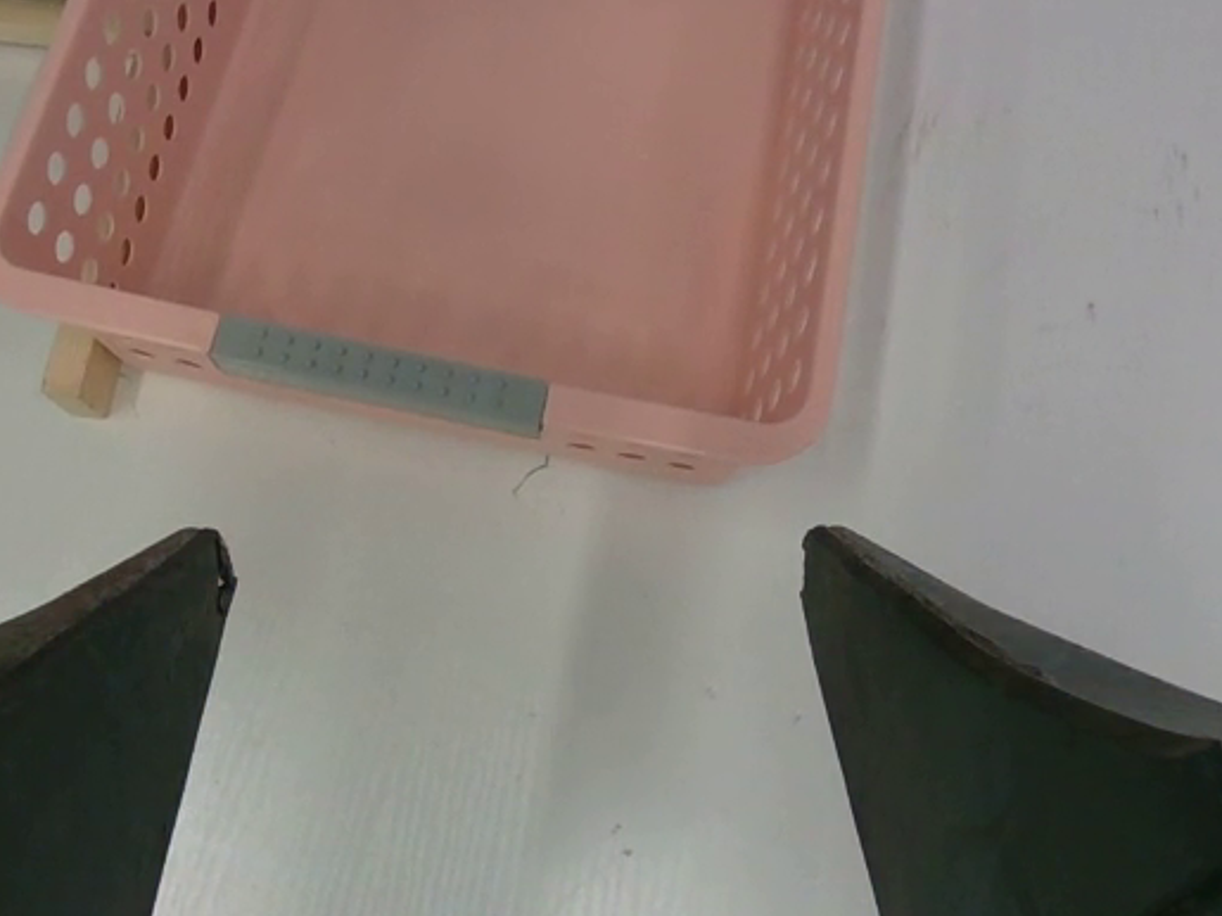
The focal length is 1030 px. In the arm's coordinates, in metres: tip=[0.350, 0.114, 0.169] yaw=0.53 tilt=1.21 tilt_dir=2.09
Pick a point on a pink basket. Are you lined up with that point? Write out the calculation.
Pink basket: at (100, 143)
Going straight down, the gripper lands at: (498, 663)
Offset right in the picture: about -0.113 m
Offset up in the picture: about 0.137 m
Picture right, in the arm's axes = (cos(yaw), sin(yaw)) = (cos(0.53), sin(0.53)) = (0.863, 0.506)
Picture up, in the arm's axes = (-sin(yaw), cos(yaw)) = (-0.506, 0.863)
Move = offset right * picture right + offset up * picture up = -0.113 * (0.863, 0.506) + 0.137 * (-0.506, 0.863) = (-0.167, 0.061) m
Target = tip + move = (0.350, 0.114) + (-0.167, 0.061) = (0.183, 0.175) m
Distance to move = sqrt((-0.167)^2 + 0.061^2) = 0.178 m
Lined up (within 0.02 m)? 0.178 >= 0.02, so no
